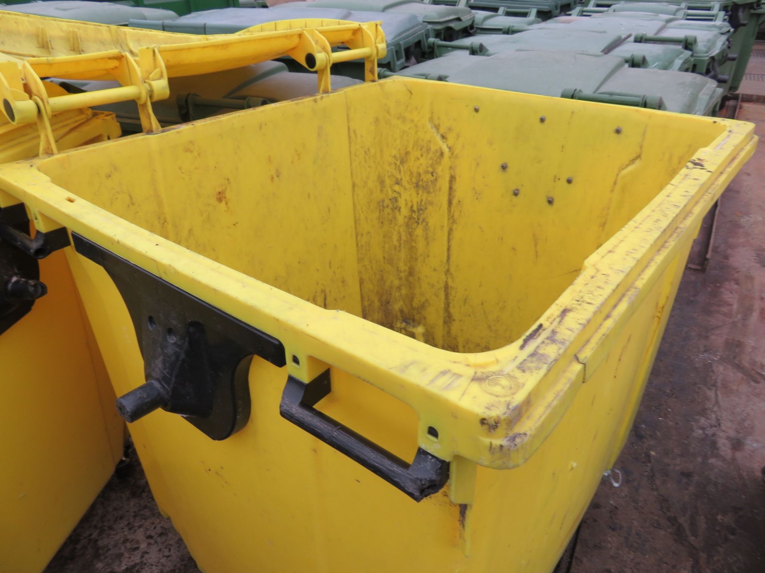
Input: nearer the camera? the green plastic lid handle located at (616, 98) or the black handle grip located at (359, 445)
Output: The closer one is the black handle grip.
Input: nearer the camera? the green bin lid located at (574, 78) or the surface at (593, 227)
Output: The closer one is the surface at (593, 227).
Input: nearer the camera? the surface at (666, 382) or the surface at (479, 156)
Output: The closer one is the surface at (479, 156).
